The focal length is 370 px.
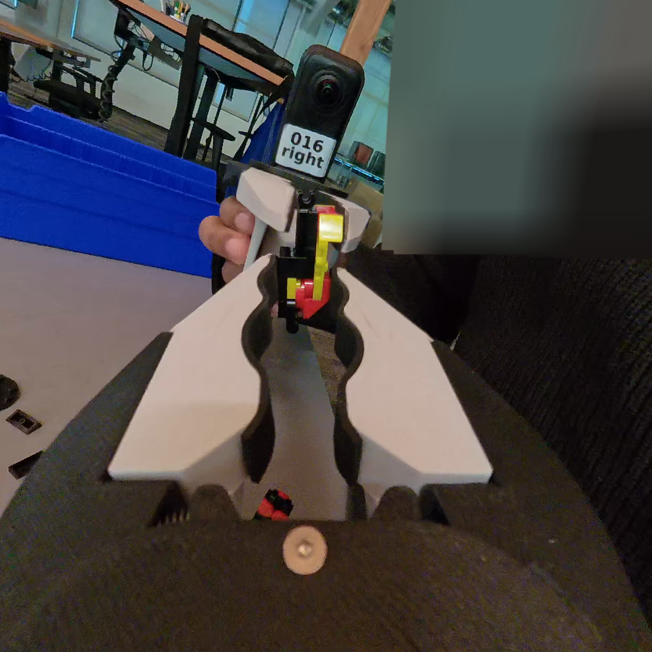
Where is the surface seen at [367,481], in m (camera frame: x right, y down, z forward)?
(0.008, 0.032, 0.078)

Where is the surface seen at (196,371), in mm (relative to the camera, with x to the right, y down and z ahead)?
(-30, 10, 84)

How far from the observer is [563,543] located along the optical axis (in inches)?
2.32

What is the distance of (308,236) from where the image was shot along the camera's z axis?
0.129 meters

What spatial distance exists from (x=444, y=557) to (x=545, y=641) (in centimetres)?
1.3

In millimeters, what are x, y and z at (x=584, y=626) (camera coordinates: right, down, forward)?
(31, 36, 48)

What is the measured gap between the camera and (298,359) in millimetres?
403

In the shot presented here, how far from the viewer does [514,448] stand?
7.1 centimetres

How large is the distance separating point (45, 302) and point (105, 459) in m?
0.308

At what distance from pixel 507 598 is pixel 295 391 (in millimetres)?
308

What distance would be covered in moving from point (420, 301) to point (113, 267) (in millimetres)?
334

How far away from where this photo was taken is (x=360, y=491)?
0.894 ft

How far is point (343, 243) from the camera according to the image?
0.146 meters

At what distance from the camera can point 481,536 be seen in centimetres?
5.9

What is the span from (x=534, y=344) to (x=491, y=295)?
58 millimetres

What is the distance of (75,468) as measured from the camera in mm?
64

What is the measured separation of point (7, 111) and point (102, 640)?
605 mm

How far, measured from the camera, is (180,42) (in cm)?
136.0
